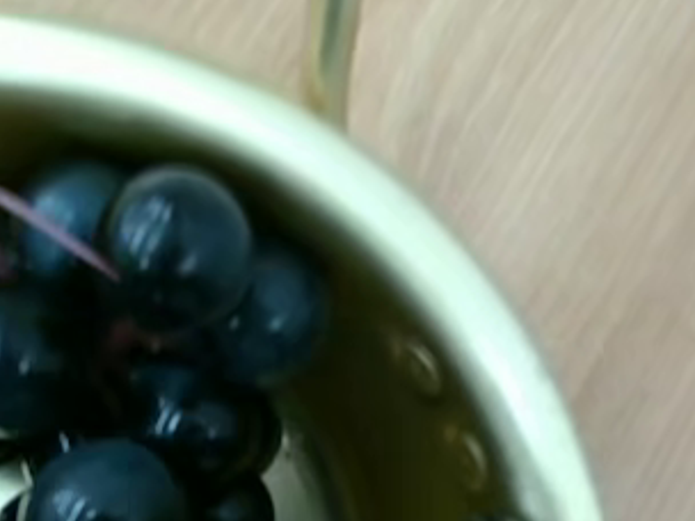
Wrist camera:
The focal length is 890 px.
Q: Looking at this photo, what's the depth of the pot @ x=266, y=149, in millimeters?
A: 113 mm
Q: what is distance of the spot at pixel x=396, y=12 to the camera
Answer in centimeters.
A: 20.6 cm
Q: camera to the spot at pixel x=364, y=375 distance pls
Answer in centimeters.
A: 14.0 cm
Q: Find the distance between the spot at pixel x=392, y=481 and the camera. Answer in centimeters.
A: 15.1 cm
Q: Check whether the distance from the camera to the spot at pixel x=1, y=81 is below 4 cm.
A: no
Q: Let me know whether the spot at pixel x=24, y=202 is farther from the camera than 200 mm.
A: no
